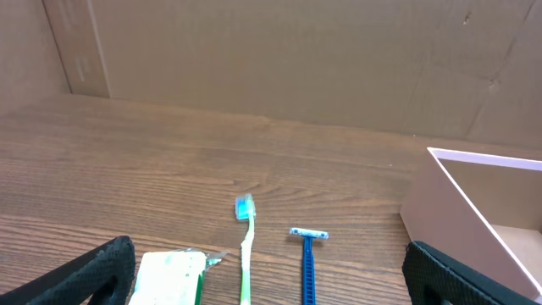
With depth held fixed, what translation aligns the gripper with the green-white soap packet at (170, 280)? 3.4 inches to the left and 5.0 inches down
How far are the gripper fingertips from the blue razor at (311, 234)? ~9.0 inches
By how much, and which way, is the green toothbrush at (246, 208) off to the side of the gripper? 1.3 inches to the left
Given the gripper's current pointing direction, how far ahead of the fingertips is the green toothbrush at (246, 208)? ~8.1 inches
How far forward of the tool tip is the green-white soap packet at (170, 280), along the tool axis? ~3.6 inches
